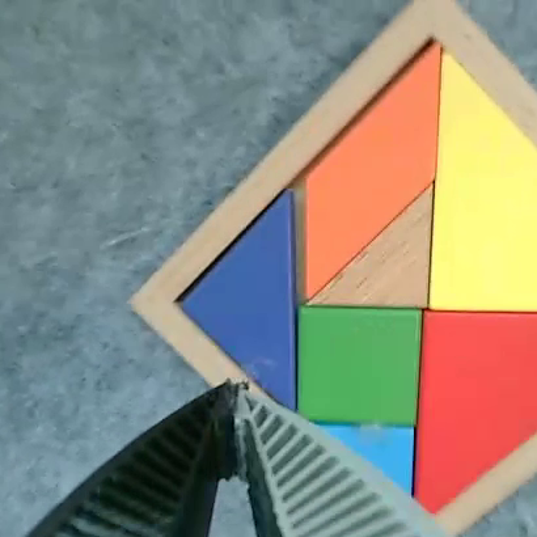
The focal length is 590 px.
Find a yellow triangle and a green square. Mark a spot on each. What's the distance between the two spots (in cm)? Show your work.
Yellow triangle: pixel (529, 208), depth: about 15.9 cm
Green square: pixel (358, 364), depth: about 17.4 cm
Gap in the image plane: about 6.1 cm
Depth gap = 17.4 - 15.9 = 1.5 cm
Straight-line distance = sqrt(gap in the image plane^2 + depth gap^2) = sqrt(6.1^2 + 1.5^2) = 6.3 cm
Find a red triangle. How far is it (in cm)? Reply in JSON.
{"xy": [516, 380], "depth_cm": 16.9}
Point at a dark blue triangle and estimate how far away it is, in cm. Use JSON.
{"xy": [256, 295], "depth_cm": 17.5}
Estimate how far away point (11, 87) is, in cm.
17.7
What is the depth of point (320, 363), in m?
0.175
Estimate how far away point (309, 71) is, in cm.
16.6
